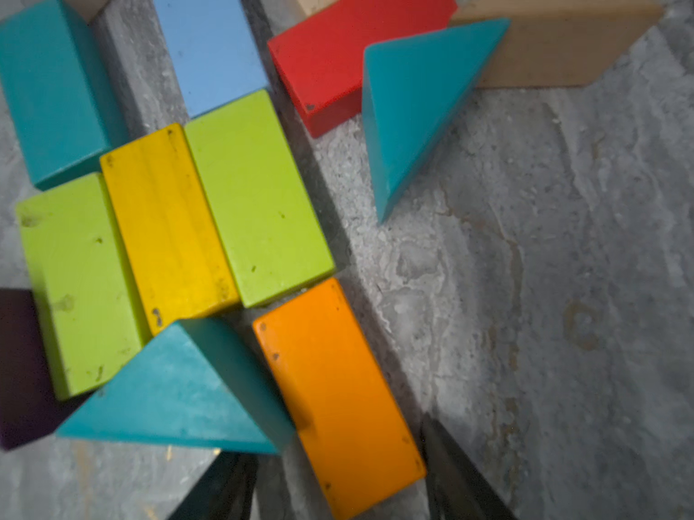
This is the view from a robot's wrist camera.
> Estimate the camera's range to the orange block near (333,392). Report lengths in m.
0.085 m
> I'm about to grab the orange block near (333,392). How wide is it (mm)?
27 mm
